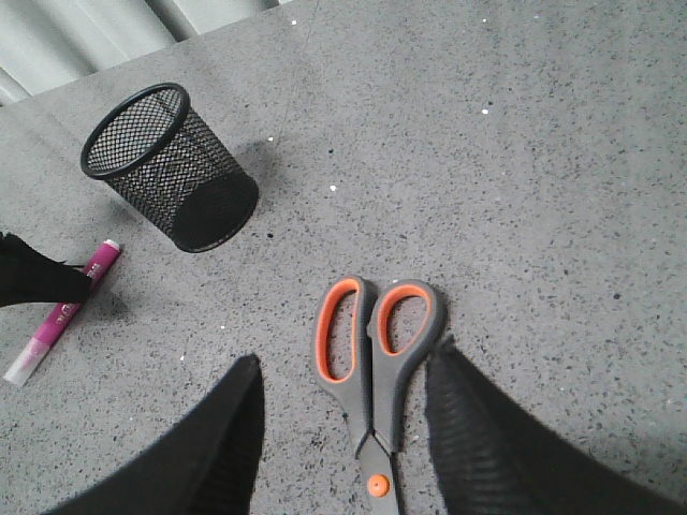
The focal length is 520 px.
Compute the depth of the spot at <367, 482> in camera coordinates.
about 9.8in
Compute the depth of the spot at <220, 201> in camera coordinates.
about 15.5in
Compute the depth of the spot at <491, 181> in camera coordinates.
about 12.9in
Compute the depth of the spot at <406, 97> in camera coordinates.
about 16.3in
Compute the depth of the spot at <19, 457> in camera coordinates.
about 14.1in
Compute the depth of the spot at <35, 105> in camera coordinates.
about 29.5in
